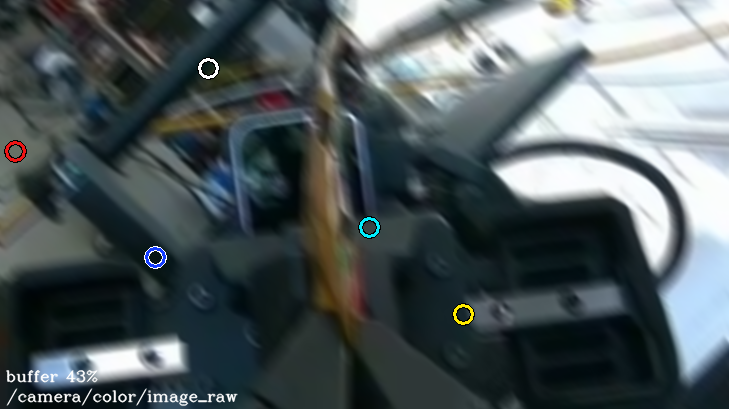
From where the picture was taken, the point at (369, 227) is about 19.4 centimetres away.
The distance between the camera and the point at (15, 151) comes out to 388.4 centimetres.
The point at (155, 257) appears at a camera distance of 83.5 centimetres.
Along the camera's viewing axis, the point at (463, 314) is 18.7 centimetres out.
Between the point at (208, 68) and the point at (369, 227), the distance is 78.6 centimetres.
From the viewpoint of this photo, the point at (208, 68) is 92.5 centimetres away.
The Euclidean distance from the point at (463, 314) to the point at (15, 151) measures 426.6 centimetres.
